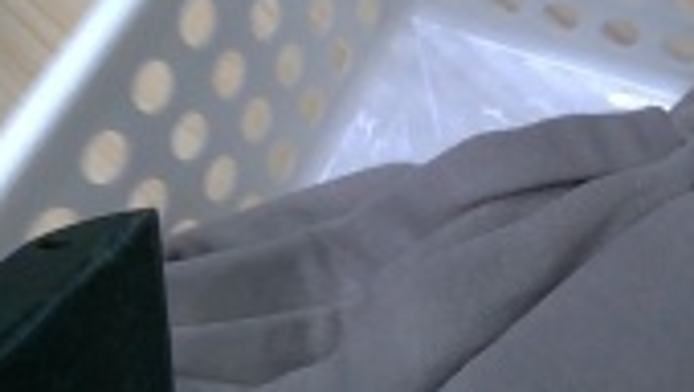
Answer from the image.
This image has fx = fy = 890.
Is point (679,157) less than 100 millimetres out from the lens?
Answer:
Nope
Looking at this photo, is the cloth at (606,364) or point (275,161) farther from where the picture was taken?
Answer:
Point (275,161).
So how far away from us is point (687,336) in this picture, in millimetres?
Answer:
It's about 140 millimetres away.
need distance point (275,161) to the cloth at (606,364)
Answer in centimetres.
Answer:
About 9 centimetres, straight-line.
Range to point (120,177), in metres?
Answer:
Approximately 0.15 metres.
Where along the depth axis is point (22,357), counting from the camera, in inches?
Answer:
It's roughly 3 inches from the lens.
